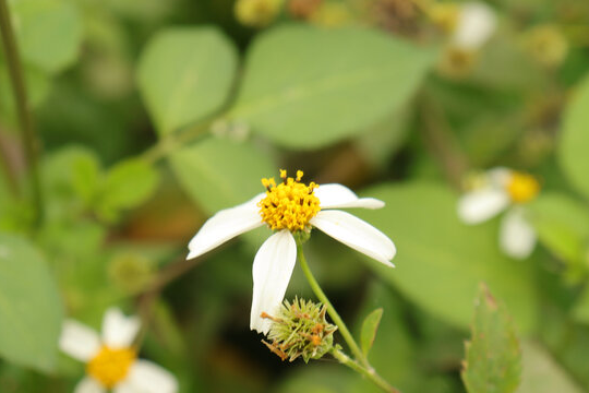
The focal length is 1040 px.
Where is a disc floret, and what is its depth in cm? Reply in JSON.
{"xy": [289, 203], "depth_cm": 15.2}
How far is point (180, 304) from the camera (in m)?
0.279
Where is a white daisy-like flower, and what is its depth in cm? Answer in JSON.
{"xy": [290, 221], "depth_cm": 15.1}
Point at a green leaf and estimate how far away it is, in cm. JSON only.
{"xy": [324, 82], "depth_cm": 21.0}
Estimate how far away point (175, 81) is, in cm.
21.5
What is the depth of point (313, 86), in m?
0.210
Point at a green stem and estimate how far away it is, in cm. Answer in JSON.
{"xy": [331, 309], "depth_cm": 14.2}
